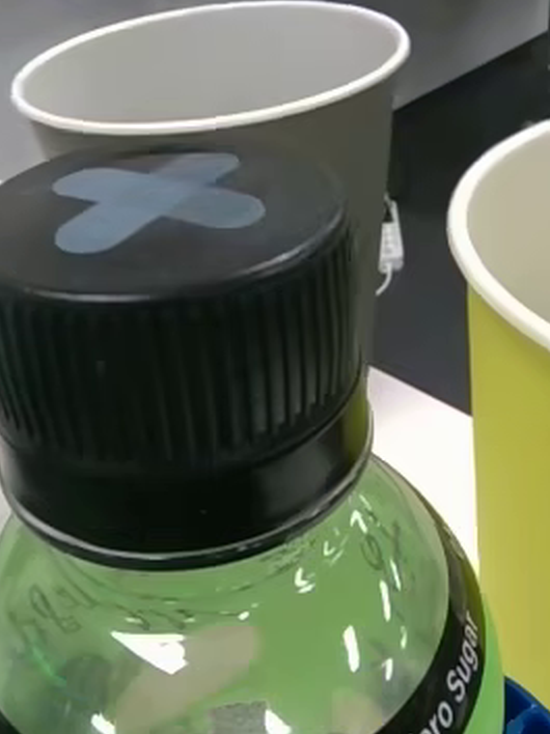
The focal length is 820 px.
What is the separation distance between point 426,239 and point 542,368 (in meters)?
2.055

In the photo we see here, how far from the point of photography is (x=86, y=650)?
84mm

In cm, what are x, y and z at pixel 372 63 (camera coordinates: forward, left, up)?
(47.1, -5.5, 17.2)

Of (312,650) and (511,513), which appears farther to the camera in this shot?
(511,513)

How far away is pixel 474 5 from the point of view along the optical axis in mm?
3076

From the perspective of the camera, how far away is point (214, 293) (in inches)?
2.61

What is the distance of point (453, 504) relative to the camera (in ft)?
1.538

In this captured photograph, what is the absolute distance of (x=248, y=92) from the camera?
53.9 cm

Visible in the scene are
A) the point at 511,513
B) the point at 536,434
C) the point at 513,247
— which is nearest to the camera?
the point at 536,434

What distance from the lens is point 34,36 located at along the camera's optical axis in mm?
1854

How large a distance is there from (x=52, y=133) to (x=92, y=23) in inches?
68.93

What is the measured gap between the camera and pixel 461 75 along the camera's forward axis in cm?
318.8

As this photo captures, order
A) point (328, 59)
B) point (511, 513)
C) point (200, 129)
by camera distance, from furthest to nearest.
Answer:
1. point (328, 59)
2. point (200, 129)
3. point (511, 513)

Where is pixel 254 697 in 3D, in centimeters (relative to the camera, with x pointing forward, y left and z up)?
(8.2, 0.2, -3.4)

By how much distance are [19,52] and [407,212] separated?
1.114 metres

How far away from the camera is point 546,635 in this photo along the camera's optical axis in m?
0.287

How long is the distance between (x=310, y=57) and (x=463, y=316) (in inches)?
57.12

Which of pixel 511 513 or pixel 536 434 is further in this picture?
pixel 511 513

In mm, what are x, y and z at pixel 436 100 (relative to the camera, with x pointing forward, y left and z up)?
(3025, -585, 967)

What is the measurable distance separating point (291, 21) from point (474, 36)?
2.934 m

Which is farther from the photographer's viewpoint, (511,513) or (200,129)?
(200,129)

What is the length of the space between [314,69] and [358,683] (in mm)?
480

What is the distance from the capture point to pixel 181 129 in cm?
35.3
